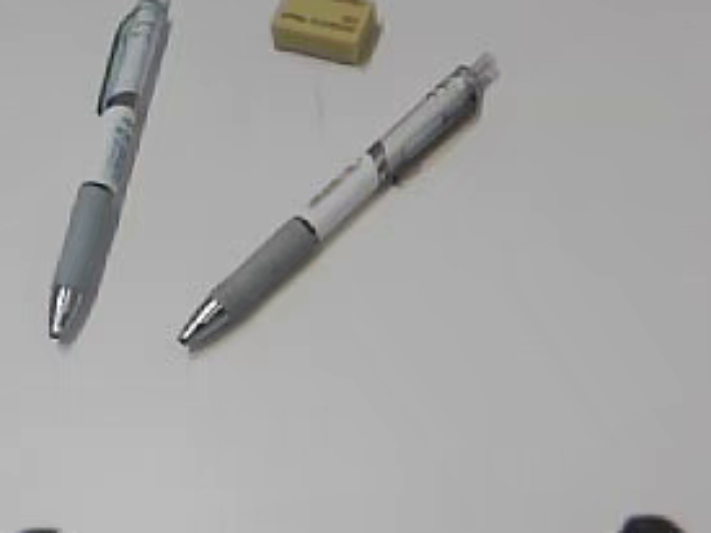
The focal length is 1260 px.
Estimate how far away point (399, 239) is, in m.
0.398
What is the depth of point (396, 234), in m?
0.400
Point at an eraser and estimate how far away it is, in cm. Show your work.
Location: (319, 24)
Edges: (276, 14), (375, 35)
Apparent span = √((375 − 276)² + (35 − 14)²) = 101 px
True span ≈ 3.5 cm
Depth = focal length × true span ÷ apparent span = 1260 × 3.5 ÷ 101 = 43.7 cm
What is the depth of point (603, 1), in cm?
44.6
